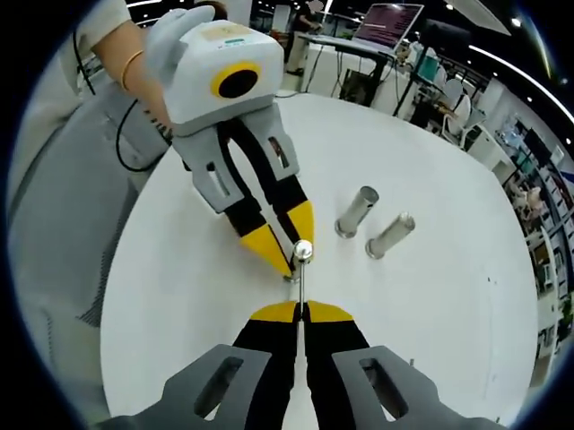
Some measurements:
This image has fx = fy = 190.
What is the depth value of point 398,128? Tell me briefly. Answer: Maybe 40.5 centimetres.
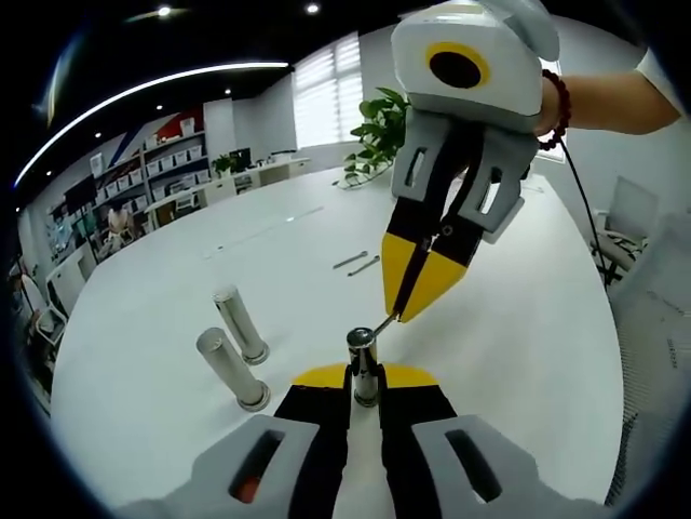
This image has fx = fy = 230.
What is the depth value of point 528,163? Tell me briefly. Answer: Maybe 8.6 centimetres.
